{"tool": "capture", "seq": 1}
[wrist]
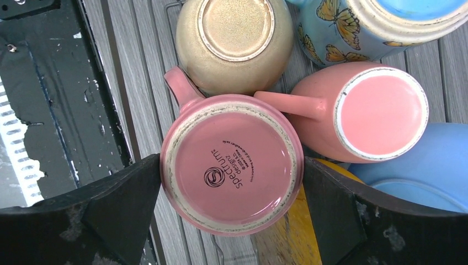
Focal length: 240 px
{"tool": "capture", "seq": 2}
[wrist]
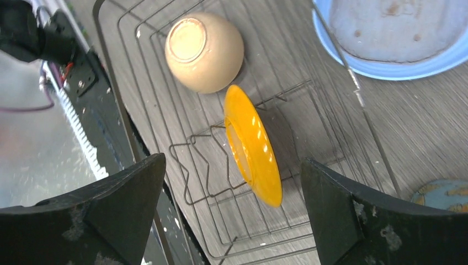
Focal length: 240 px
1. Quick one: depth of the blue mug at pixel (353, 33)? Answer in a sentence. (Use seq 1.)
I'd estimate 15.0 cm.
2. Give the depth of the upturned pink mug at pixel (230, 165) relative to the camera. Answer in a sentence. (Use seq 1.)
The depth is 13.5 cm.
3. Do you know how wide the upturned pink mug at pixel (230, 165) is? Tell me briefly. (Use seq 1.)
Just about 8.2 cm.
